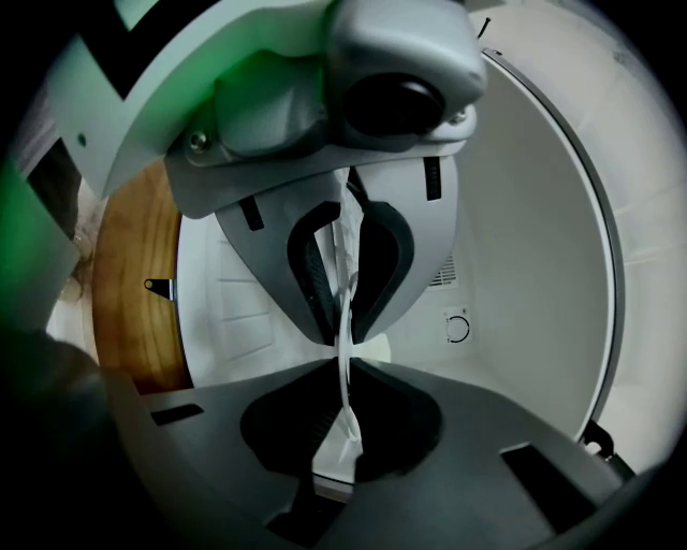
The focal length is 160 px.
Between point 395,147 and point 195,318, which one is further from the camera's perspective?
point 195,318

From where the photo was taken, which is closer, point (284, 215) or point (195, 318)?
point (284, 215)

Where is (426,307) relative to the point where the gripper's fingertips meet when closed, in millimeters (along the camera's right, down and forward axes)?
(141, 0, 143)

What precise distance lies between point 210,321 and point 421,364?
340mm

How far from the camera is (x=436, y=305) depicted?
9.68 inches

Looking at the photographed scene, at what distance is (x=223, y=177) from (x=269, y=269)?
1.97 inches

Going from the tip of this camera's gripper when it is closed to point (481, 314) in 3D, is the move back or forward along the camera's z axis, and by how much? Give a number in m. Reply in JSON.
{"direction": "forward", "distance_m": 0.104}

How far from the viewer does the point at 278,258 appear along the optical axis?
8.0cm

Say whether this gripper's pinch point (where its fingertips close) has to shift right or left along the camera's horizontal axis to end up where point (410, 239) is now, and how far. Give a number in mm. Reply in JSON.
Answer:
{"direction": "right", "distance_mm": 39}

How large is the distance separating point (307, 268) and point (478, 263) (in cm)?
26.9

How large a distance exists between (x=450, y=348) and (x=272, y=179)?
0.316 metres

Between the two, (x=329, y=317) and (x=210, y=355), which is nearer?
(x=329, y=317)

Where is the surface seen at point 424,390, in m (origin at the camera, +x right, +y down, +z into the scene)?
(0.027, 0.040, 0.046)

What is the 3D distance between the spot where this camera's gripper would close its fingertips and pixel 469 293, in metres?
0.247

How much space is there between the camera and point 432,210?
0.066m

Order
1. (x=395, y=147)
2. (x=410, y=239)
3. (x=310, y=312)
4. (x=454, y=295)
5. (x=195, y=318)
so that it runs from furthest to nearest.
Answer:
(x=454, y=295) → (x=195, y=318) → (x=310, y=312) → (x=410, y=239) → (x=395, y=147)

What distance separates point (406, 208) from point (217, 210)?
0.087 metres

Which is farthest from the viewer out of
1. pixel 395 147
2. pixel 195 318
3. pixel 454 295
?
pixel 454 295

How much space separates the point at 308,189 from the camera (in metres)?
0.062

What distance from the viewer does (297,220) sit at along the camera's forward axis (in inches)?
2.75

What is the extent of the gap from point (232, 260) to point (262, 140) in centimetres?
24.4

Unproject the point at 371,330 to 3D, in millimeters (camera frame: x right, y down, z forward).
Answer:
(19, 39, 111)

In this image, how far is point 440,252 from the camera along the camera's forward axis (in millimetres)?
79

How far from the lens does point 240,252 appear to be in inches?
3.06

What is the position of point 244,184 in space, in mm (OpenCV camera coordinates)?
(-41, -37, 55)

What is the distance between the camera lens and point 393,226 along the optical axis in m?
0.074

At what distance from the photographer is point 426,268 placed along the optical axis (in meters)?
0.085
